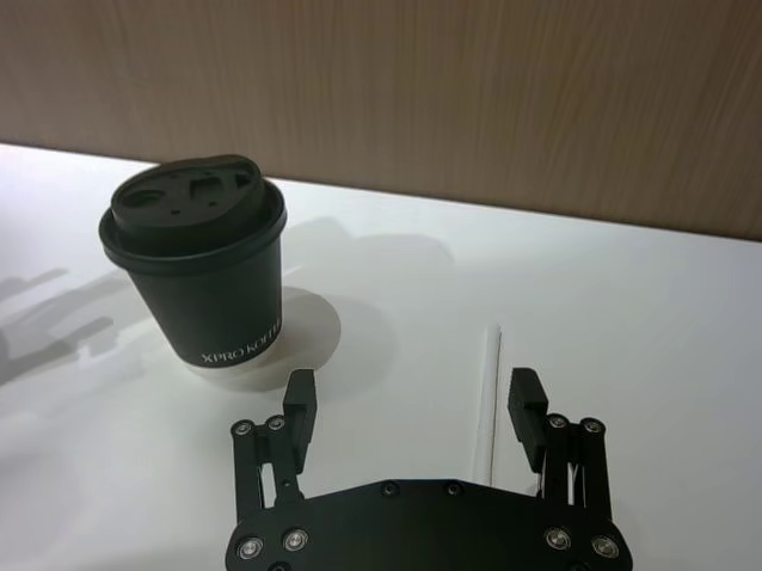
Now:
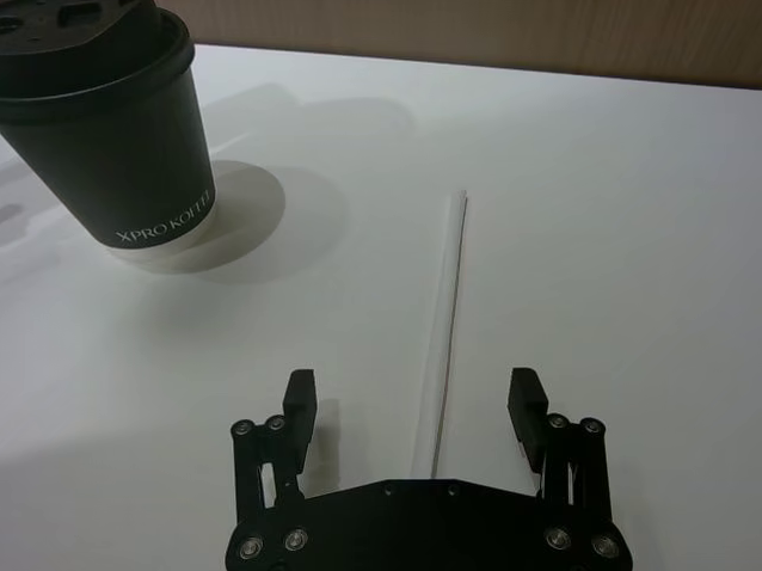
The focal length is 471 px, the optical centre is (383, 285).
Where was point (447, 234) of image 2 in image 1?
[483, 366]
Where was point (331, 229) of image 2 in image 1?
[380, 356]
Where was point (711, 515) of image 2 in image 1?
out of view
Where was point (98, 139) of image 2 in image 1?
[208, 285]
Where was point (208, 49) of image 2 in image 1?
hidden
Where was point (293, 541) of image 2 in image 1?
on the gripper
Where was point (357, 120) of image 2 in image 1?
[402, 254]
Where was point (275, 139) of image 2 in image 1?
[330, 268]
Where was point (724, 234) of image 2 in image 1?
[735, 376]
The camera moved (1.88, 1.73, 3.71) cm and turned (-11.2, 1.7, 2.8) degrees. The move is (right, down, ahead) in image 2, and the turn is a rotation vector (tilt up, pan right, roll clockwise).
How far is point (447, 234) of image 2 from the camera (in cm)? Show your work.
Match in image 1: (483, 366)
Lens distortion: small
With the camera's turn undone = (483, 366) rotated by (11.2, -1.7, -2.8) degrees = (469, 268)
Parallax in y = 268 - 234 = 34 px
Pixels from centre = 268 - 285 = -17 px
Depth = (focal length * move down - pixels from centre * move ahead) / parallax = (471 * 1.73 - (-17) * 3.71) / 34 = (814.83 - (-63.07)) / 34 = 877.9 / 34 = 25.8 cm
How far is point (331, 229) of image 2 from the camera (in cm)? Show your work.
Match in image 1: (380, 356)
Lens distortion: small
With the camera's turn undone = (380, 356) rotated by (11.2, -1.7, -2.8) degrees = (367, 264)
Parallax in x = 367 - 331 = 36 px
Pixels from centre = 367 - 383 = -16 px
Depth = (focal length * move right - pixels from centre * move ahead) / parallax = (471 * 1.88 - (-16) * 3.71) / 36 = (885.48 - (-59.36)) / 36 = 944.84 / 36 = 26.2 cm
